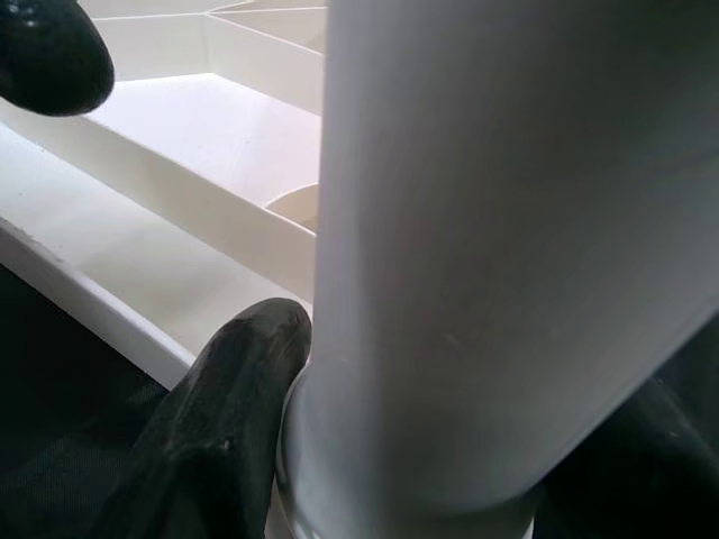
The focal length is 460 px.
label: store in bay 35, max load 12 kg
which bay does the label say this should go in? bay 35
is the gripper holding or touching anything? yes, it looks like it's holding a smooth, rounded, pale grey object.
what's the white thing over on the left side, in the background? a white tray with raised dividers
Depth reading at the spot at (188, 240)? [cm] Measured from the camera, the spot at (188, 240) is 18.5 cm away.
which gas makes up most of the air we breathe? nitrogen
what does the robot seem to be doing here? it seems to be moving something it picked up to or from a divided tray.
